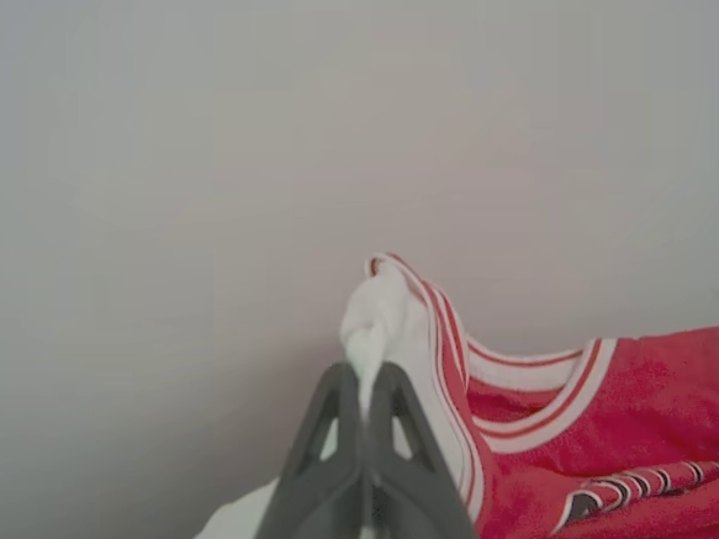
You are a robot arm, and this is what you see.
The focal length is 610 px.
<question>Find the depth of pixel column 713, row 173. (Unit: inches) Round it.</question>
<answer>approximately 11 in</answer>
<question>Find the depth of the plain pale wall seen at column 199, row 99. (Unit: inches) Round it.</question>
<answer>approximately 8 in</answer>
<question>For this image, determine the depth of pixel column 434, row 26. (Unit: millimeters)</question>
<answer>approximately 214 mm</answer>
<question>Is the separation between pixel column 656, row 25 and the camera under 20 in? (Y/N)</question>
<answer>Y</answer>
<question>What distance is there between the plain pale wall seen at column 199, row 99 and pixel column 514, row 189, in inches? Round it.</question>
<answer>approximately 5 in</answer>
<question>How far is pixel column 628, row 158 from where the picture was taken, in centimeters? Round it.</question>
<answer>approximately 27 cm</answer>
